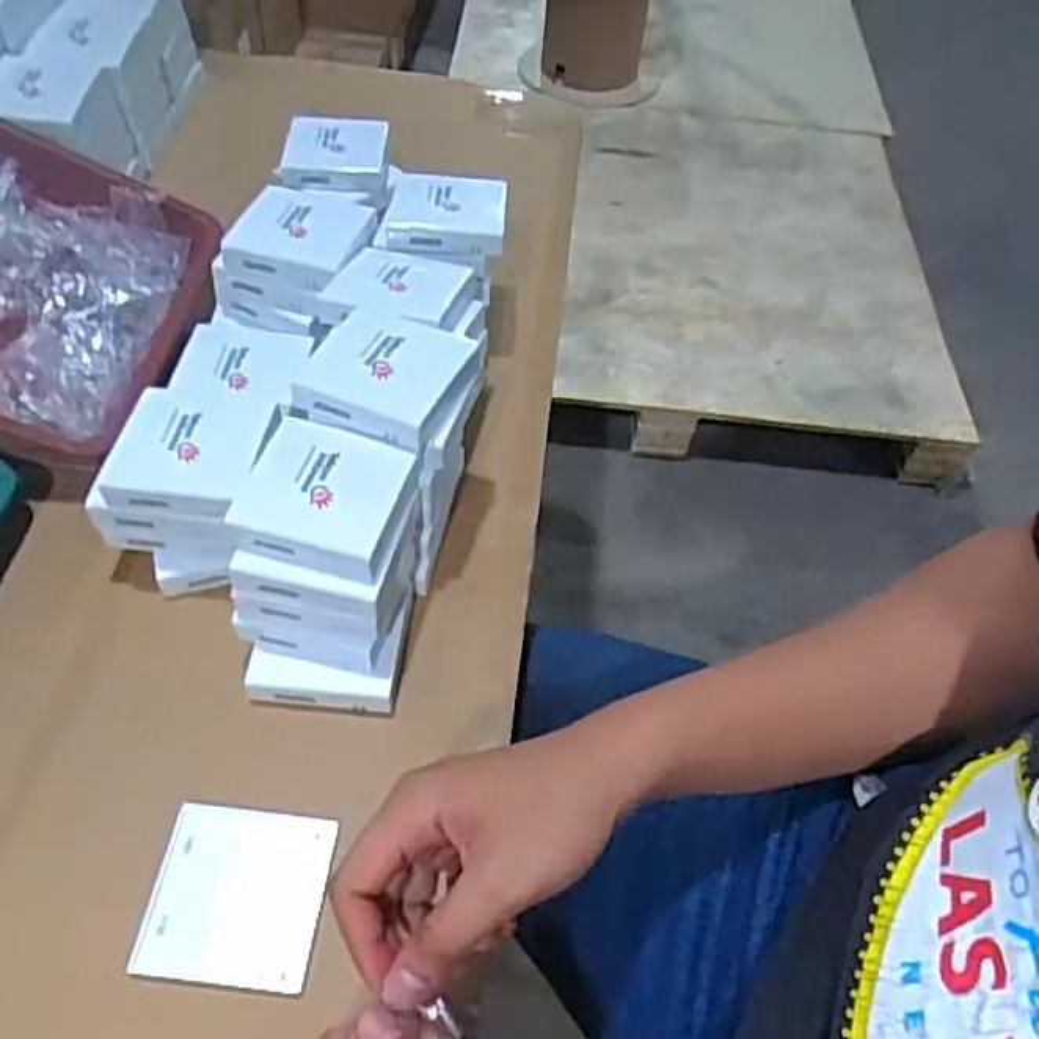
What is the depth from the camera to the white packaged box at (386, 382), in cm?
55.7
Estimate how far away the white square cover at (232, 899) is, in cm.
47.5
